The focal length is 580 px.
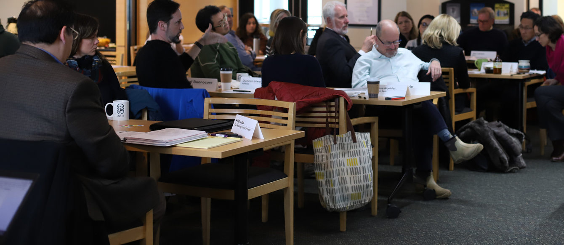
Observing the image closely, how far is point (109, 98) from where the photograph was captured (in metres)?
3.03

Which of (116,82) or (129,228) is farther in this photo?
(116,82)

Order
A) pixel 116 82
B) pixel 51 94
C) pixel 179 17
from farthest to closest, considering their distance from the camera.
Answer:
1. pixel 179 17
2. pixel 116 82
3. pixel 51 94

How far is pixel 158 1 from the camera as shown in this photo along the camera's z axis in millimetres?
3682

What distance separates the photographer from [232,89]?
4.17 metres

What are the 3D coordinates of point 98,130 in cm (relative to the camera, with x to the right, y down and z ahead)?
(-54, 2, 170)

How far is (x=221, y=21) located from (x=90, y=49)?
206cm

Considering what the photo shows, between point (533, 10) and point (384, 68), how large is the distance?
17.5 ft

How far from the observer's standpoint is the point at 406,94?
354 cm

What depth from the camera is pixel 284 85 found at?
304 centimetres

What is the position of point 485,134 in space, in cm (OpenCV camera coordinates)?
(159, 9, 455)

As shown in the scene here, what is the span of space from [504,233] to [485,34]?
4.69 metres

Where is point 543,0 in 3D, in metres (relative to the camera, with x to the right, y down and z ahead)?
(4.11, -1.91, 9.14)

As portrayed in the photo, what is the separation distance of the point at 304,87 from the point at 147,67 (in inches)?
42.4

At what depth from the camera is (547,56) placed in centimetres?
540

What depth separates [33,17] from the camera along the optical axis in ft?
5.70

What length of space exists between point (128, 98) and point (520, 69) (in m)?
4.04

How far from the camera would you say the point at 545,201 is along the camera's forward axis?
12.1 ft

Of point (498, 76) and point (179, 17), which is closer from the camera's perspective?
point (179, 17)

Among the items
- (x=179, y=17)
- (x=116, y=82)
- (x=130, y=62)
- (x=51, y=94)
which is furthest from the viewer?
(x=130, y=62)

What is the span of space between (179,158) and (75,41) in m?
0.76

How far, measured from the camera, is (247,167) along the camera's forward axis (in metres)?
2.18

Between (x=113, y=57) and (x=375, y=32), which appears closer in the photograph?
(x=375, y=32)
